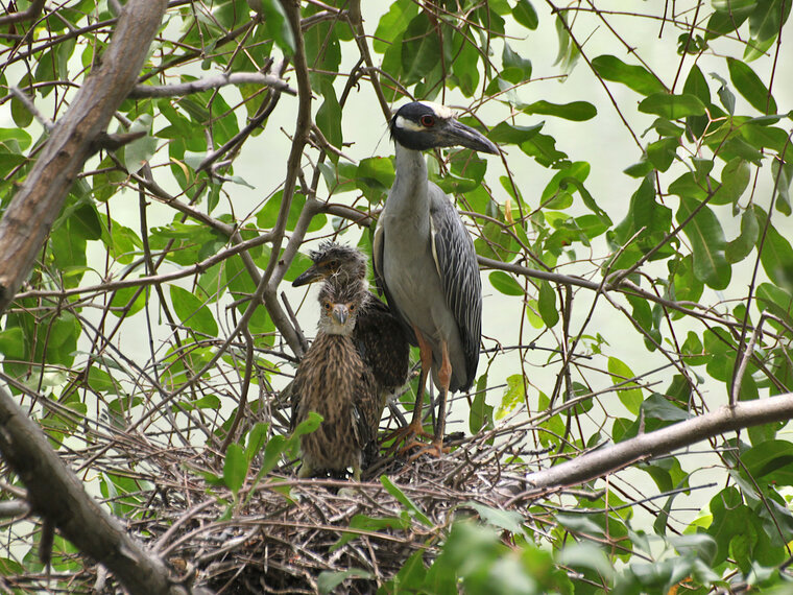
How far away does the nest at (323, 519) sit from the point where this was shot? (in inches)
61.6in

